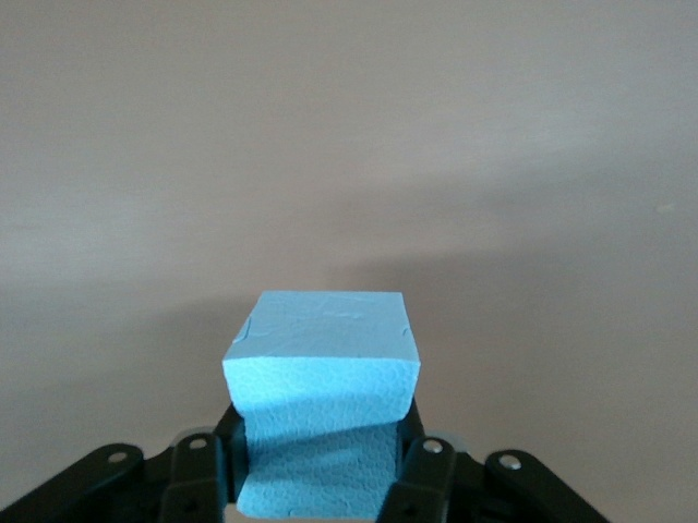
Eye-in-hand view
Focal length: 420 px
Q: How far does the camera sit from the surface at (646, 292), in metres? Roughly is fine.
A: 0.32
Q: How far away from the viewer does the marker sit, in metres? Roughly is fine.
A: no marker in this image
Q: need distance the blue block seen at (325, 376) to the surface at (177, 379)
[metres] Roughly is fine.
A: 0.19
